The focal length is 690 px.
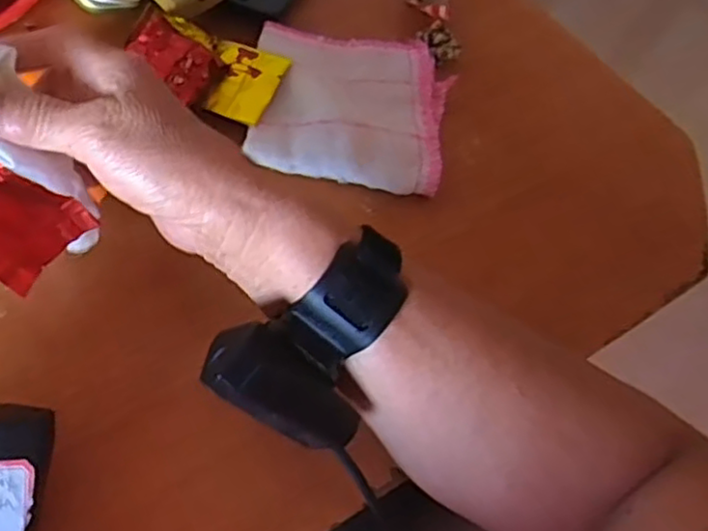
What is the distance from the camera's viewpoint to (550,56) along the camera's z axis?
49.6cm

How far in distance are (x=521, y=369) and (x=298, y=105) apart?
0.700 feet

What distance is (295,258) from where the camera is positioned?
297 mm

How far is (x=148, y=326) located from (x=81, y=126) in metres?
0.130

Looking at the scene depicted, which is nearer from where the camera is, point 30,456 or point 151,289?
point 30,456

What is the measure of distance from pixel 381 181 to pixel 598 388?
16.9 cm

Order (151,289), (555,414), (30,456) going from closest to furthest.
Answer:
1. (30,456)
2. (555,414)
3. (151,289)

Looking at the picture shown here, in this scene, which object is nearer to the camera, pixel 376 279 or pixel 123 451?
pixel 376 279

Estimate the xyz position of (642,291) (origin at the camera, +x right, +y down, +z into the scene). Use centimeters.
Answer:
(16.3, 1.4, 45.2)

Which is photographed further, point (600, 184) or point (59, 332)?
point (600, 184)

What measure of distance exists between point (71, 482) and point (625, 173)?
376 millimetres

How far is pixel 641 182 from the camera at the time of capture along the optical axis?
1.557 ft

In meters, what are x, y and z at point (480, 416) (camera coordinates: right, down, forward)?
(0.050, 0.064, 0.315)

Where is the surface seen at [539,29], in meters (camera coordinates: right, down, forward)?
(0.123, -0.165, 0.510)

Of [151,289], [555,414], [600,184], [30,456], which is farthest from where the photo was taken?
[600,184]

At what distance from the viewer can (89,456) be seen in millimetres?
330

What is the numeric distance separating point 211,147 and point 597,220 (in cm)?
26.6

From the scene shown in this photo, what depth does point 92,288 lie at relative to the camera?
36.0 centimetres

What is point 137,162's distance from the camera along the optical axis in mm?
274

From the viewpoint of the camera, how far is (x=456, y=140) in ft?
1.565

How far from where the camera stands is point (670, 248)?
0.464 meters

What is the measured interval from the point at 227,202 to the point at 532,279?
8.39 inches

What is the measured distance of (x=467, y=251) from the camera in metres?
0.435
